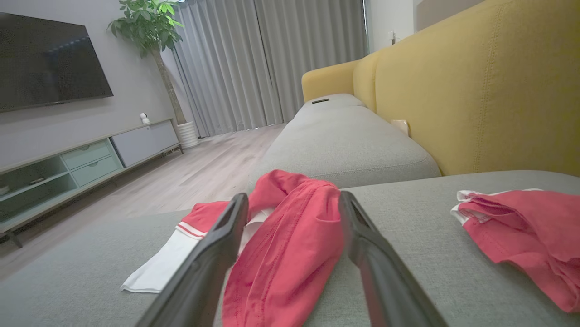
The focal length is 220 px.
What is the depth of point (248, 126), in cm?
391.3
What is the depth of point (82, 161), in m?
1.81
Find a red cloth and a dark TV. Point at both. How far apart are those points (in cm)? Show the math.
Red cloth: at (292, 250), depth ~ 21.8 cm
Dark TV: at (51, 71), depth ~ 184.0 cm
Difference across the image ~ 234.7 cm
Depth difference = 184.0 - 21.8 = 162.2 cm
Straight-line distance = sqrt(difference across the image**2 + depth difference**2) = sqrt(234.7**2 + 162.2**2) = 285.3 cm
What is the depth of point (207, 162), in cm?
233.2
